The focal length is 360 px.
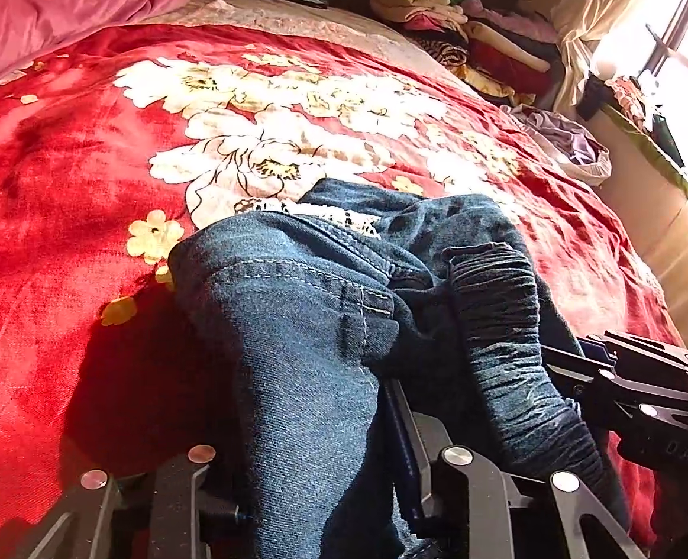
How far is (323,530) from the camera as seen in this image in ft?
0.243

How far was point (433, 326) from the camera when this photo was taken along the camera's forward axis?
0.128m

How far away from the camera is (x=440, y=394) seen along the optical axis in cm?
12.1

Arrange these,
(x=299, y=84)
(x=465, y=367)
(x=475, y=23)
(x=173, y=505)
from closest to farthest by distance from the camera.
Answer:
(x=173, y=505)
(x=465, y=367)
(x=299, y=84)
(x=475, y=23)

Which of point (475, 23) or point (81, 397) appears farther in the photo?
point (475, 23)

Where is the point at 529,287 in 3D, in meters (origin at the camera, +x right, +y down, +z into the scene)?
(0.068, 0.002, 0.122)

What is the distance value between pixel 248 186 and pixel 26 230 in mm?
129

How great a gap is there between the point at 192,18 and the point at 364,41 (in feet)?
1.490

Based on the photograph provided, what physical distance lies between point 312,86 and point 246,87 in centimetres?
8.9

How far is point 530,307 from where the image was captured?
0.396ft

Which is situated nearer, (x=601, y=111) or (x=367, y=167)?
(x=367, y=167)

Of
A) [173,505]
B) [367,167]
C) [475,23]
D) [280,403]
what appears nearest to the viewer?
[173,505]

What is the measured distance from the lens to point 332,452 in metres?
0.087

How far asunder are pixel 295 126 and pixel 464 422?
0.242 meters

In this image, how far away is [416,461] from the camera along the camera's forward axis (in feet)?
0.249

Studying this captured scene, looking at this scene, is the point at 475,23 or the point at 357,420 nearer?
the point at 357,420

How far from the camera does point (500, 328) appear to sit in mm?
122

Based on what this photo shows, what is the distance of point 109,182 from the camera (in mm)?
163

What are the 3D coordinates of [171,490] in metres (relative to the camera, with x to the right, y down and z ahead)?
(-0.036, 0.044, 0.061)

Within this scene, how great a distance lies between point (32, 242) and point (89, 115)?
0.108m

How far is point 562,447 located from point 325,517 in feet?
0.266

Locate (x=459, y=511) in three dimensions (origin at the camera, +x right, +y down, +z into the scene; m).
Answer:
(0.024, 0.047, 0.061)

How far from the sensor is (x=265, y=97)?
0.935 ft
